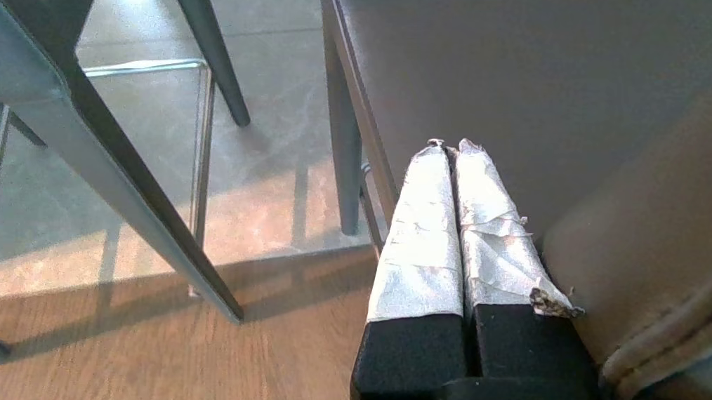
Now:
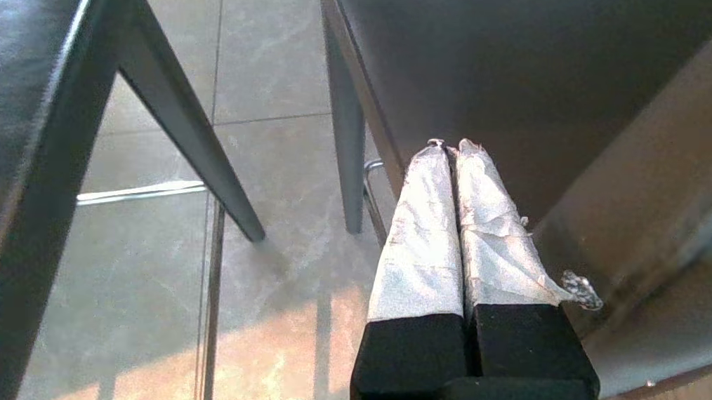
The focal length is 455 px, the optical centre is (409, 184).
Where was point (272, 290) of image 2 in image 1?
[256, 162]
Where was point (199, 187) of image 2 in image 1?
[191, 85]
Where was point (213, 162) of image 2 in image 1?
[205, 21]
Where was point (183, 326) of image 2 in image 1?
[178, 189]
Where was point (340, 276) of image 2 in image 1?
[316, 152]
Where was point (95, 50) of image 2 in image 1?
out of view
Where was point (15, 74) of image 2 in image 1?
out of view
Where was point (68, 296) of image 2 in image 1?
[76, 166]
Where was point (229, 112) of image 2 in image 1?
hidden
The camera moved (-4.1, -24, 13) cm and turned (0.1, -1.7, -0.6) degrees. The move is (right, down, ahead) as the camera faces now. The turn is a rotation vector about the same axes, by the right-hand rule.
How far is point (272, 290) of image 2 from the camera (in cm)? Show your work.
Match in image 1: (256, 162)
Lens distortion: small
Without the rotation = (256, 162) rotated by (-0.1, 1.7, 0.6) degrees = (271, 161)
Parallax in y = 161 - 290 = -129 px
Pixels from centre = 161 - 184 = -23 px
Depth = (focal length * move down - pixels from centre * move ahead) / parallax = (455 * (-24) - (-23) * 13) / (-129) = (-10920 - (-299)) / (-129) = -10621 / (-129) = 82.3 cm
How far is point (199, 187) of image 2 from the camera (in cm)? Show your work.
Match in image 1: (191, 85)
Lens distortion: small
Without the rotation = (191, 85) rotated by (-0.1, 1.7, 0.6) degrees = (208, 85)
Parallax in y = 85 - 187 = -102 px
Pixels from centre = 85 - 184 = -99 px
Depth = (focal length * move down - pixels from centre * move ahead) / parallax = (455 * (-24) - (-99) * 13) / (-102) = (-10920 - (-1287)) / (-102) = -9633 / (-102) = 94.4 cm
